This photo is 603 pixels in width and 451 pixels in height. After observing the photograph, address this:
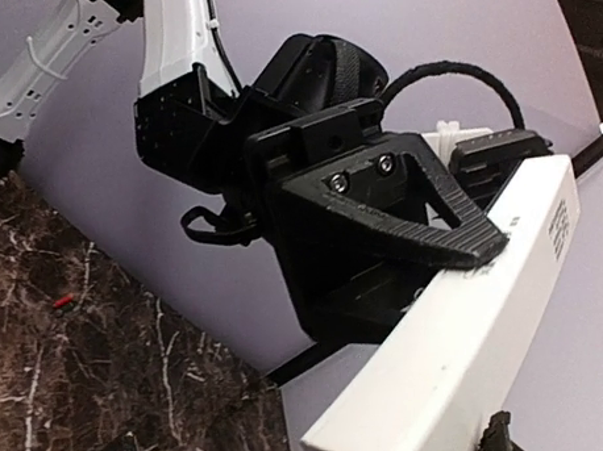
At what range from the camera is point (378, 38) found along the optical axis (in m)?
0.684

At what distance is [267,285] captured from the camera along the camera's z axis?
89.1 centimetres

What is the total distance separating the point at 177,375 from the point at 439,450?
687 millimetres

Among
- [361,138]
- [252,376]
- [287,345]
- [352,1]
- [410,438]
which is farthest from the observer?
[287,345]

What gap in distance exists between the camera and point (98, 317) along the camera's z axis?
24.32 inches

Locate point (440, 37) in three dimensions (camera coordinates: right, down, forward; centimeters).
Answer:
(23.4, -31.9, 69.5)

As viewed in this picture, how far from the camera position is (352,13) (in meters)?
0.656

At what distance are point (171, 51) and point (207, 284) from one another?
0.618m

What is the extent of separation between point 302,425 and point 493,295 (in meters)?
0.869

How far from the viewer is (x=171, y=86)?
287mm

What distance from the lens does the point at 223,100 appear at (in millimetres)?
300

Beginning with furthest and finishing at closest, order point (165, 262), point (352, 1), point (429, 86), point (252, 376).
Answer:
point (252, 376)
point (165, 262)
point (429, 86)
point (352, 1)

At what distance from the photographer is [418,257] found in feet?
0.418

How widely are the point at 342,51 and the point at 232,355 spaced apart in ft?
2.473

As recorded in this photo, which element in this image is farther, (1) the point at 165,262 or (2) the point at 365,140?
(1) the point at 165,262

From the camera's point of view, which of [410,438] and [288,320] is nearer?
[410,438]

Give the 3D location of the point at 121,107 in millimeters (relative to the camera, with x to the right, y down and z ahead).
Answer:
(-287, -190, 667)

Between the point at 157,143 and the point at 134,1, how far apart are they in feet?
0.770

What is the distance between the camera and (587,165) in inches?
33.41

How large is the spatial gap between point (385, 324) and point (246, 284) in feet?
2.440

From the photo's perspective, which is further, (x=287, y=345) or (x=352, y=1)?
(x=287, y=345)

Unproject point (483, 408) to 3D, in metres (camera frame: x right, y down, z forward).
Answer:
(0.042, 0.042, 0.092)

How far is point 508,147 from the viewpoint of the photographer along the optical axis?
0.196 m
